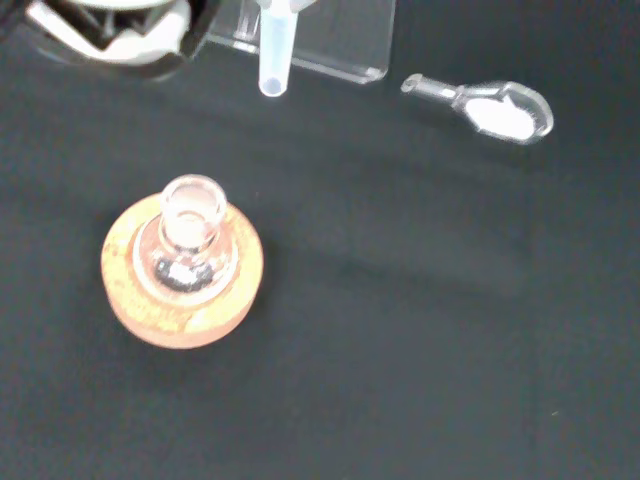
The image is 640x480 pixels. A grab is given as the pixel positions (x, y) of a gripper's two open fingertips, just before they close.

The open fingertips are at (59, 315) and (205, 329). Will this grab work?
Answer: No

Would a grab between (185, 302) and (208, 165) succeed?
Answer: Yes

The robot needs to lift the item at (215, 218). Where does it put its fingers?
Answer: [[110, 226], [265, 244]]

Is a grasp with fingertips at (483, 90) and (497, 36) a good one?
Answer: No

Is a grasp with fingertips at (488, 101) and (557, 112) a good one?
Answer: No

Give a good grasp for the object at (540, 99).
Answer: [[505, 125], [525, 82]]

